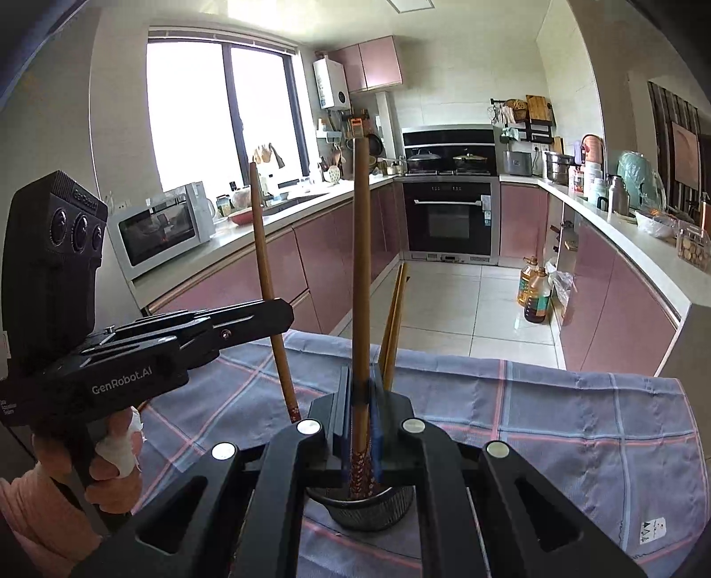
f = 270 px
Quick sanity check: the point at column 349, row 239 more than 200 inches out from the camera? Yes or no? no
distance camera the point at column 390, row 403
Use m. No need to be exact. Maybe 0.09 meters.
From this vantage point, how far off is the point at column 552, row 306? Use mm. Its depth is about 1402 millimeters.
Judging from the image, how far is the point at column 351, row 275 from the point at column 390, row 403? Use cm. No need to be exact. About 166 centimeters, straight-line.
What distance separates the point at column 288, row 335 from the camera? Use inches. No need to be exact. Approximately 18 inches.
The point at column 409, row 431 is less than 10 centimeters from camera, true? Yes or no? yes
